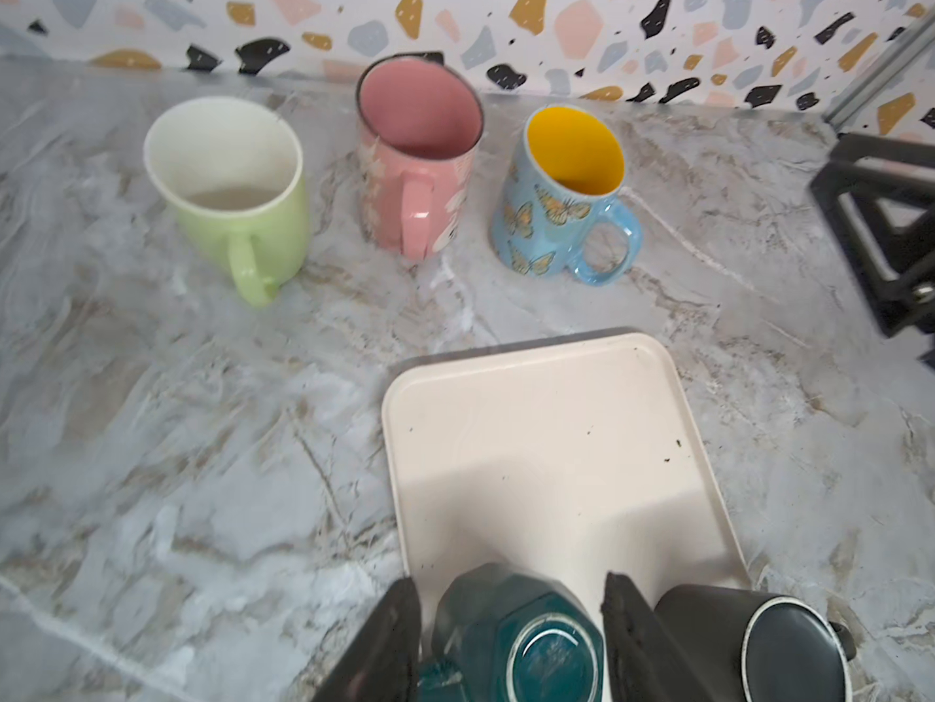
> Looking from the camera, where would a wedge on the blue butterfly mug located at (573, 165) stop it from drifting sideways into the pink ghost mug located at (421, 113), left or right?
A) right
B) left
B) left
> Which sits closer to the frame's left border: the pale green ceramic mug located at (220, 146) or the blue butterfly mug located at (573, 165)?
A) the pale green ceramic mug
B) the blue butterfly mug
A) the pale green ceramic mug
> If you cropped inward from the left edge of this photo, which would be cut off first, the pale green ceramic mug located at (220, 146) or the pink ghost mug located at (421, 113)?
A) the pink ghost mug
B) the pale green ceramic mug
B) the pale green ceramic mug
